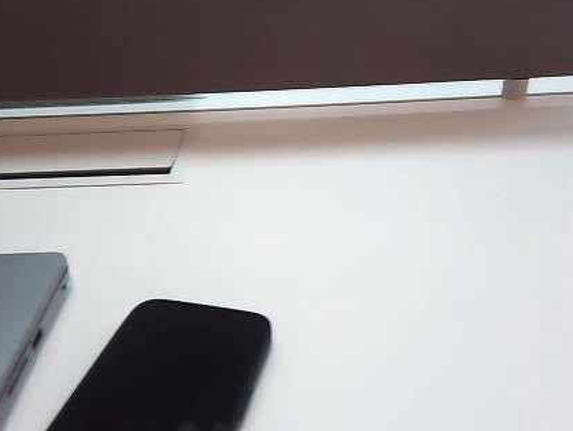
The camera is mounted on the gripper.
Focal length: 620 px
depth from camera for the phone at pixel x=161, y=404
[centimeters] 28.5 centimeters
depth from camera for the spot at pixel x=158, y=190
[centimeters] 49.1 centimeters
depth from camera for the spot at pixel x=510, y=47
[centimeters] 59.2 centimeters
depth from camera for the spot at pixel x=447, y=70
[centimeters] 60.4 centimeters
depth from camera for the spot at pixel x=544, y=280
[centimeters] 37.4 centimeters
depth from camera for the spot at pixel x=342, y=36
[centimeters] 58.2 centimeters
